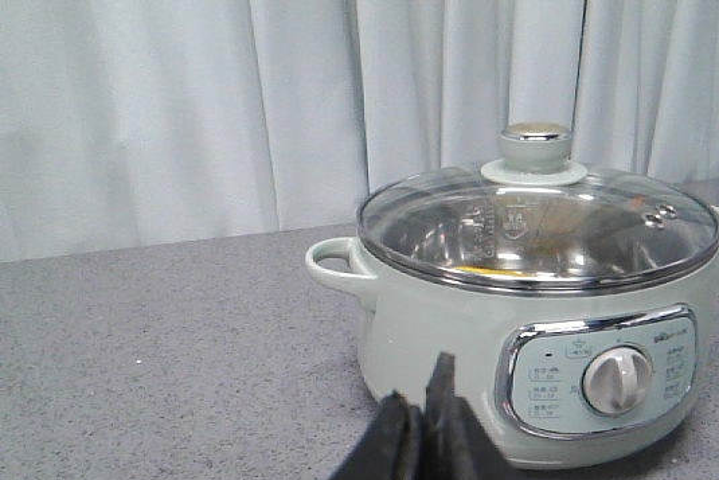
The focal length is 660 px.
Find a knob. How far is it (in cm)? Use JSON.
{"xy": [616, 379], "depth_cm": 36.3}
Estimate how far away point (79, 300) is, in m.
0.660
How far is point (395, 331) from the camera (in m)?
0.406
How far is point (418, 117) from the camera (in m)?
0.816
